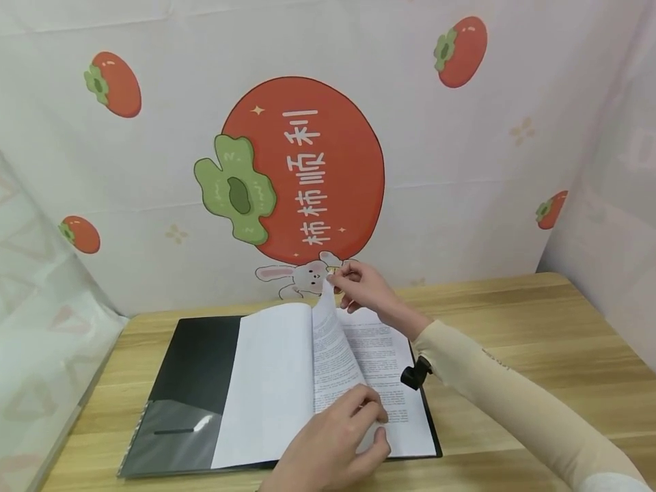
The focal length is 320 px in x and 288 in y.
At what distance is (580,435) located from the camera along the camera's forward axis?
1.053ft

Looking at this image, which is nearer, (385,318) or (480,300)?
(385,318)

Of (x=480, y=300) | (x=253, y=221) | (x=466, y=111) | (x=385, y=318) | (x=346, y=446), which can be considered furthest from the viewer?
(x=480, y=300)

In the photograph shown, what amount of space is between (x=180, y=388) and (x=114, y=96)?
2.438 ft

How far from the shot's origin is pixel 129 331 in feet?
2.33

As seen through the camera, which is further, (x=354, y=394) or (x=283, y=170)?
(x=283, y=170)

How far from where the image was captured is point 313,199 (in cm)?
59.8

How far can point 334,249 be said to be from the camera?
66.9 cm

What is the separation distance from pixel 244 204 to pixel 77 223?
0.32 metres

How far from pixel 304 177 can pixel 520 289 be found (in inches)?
21.16

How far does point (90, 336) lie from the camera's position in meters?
0.63

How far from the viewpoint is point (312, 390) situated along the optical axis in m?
0.56

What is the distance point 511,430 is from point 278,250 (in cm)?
49.0

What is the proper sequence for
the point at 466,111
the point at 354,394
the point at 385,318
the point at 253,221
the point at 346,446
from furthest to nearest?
the point at 253,221
the point at 466,111
the point at 385,318
the point at 354,394
the point at 346,446

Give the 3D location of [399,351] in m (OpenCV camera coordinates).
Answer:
(0.136, 0.225, 0.608)

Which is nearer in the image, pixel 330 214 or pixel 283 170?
pixel 283 170

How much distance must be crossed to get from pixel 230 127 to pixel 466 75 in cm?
37.3

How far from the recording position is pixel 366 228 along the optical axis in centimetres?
64.1

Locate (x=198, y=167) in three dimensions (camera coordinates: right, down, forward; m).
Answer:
(-0.229, -0.153, 0.562)

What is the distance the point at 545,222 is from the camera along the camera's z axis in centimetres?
63.9

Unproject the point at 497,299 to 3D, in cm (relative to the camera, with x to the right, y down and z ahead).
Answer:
(36.3, 12.8, 68.2)

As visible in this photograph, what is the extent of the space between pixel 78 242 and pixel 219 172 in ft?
1.12

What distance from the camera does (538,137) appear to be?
539mm
